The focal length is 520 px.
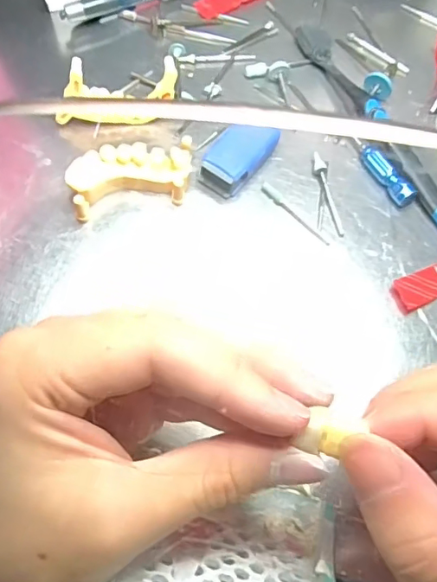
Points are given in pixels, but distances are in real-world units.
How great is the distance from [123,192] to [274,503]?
0.525 ft

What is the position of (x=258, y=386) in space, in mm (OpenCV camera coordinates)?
(11, 26, 139)

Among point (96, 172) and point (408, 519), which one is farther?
point (96, 172)

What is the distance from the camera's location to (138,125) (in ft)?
0.926

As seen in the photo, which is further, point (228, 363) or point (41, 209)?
point (41, 209)

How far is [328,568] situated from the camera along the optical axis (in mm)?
179

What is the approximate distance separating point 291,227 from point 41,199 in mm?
127

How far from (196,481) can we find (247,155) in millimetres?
169

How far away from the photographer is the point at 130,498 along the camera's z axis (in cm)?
13.9

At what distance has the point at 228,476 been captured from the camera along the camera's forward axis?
14.3 cm

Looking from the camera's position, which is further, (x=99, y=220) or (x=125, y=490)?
(x=99, y=220)

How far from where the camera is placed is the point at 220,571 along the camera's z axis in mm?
168

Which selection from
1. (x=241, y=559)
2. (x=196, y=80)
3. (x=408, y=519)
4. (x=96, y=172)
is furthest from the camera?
(x=196, y=80)

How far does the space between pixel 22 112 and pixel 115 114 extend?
0.164 ft

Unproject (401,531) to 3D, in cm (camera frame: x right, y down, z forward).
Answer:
(4.5, 5.9, 12.9)

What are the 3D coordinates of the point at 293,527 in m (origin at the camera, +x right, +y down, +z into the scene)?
(0.028, 0.089, 0.197)

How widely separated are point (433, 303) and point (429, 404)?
0.384 ft

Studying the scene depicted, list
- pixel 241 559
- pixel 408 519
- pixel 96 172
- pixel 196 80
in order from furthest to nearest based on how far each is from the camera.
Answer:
pixel 196 80 > pixel 96 172 > pixel 241 559 > pixel 408 519

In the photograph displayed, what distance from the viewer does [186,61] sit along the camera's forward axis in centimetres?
30.5

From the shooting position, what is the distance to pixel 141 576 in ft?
0.507

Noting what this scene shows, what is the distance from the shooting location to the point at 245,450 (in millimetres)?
145

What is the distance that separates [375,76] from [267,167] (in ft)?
0.286

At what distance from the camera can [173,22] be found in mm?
317
